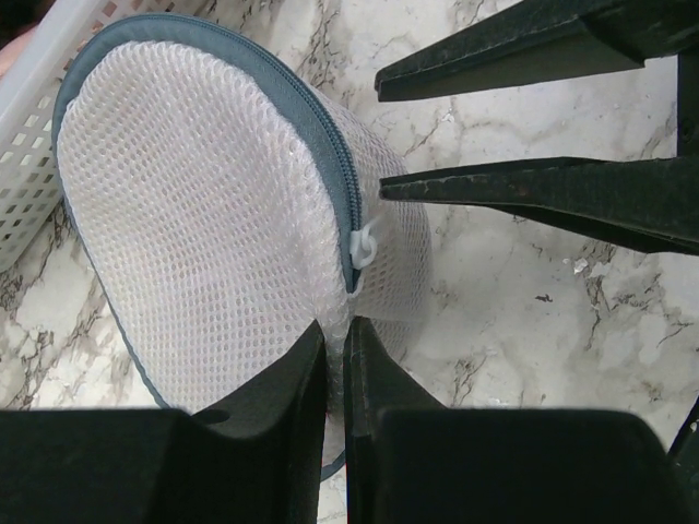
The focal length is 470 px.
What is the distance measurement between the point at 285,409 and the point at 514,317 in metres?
0.206

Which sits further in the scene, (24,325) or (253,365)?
(24,325)

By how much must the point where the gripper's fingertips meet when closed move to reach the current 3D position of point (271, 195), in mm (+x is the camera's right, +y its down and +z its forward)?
(-19, -39, -16)

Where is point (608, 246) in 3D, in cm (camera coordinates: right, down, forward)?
(13.9, -0.8, 24.8)

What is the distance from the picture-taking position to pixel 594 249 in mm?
250

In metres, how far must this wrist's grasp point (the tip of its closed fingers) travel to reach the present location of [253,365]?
0.044

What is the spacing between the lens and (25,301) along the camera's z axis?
306 mm

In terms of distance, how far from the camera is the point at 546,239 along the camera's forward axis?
0.254 meters

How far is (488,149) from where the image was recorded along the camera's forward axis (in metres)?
0.260

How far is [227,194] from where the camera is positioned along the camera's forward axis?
150mm

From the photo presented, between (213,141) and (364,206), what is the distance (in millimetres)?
53

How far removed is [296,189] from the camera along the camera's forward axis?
0.120 metres

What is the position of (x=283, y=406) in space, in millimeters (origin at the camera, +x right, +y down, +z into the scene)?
(-11, 24, 78)

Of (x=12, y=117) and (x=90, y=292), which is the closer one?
(x=12, y=117)

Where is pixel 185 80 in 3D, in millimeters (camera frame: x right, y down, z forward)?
(-46, -51, 134)

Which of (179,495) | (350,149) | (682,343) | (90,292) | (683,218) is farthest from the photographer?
(90,292)

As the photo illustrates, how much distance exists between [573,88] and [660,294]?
119mm

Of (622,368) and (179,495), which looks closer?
(179,495)

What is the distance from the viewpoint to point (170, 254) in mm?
185

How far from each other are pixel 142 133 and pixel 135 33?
3.2 cm

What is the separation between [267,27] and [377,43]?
67 millimetres

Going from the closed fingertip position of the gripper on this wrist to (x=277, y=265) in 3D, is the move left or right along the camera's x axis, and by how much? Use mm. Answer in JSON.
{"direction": "left", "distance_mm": 19}

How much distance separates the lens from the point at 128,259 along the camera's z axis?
198 mm

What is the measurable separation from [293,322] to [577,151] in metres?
0.189

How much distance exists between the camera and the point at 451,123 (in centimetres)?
26.4

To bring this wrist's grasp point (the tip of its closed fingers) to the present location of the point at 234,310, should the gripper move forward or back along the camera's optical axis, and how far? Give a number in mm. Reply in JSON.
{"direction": "forward", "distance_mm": 26}

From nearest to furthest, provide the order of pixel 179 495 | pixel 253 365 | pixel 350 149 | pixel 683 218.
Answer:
pixel 179 495 → pixel 683 218 → pixel 350 149 → pixel 253 365
